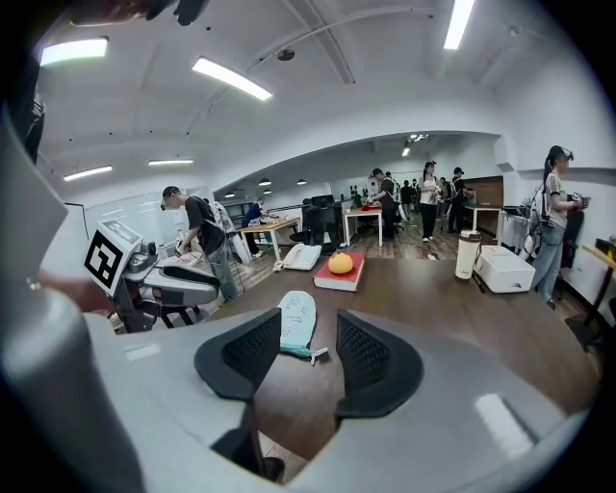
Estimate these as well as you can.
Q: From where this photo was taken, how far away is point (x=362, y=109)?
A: Approximately 2.08 m.
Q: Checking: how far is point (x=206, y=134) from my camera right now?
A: Around 2.91 m.
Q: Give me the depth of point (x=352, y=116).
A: I'd say 2.21 m.
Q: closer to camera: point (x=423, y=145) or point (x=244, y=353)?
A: Point (x=244, y=353) is closer to the camera.
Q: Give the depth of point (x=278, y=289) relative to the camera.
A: 0.61 m, roughly.
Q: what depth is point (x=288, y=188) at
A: It's 5.52 m away.
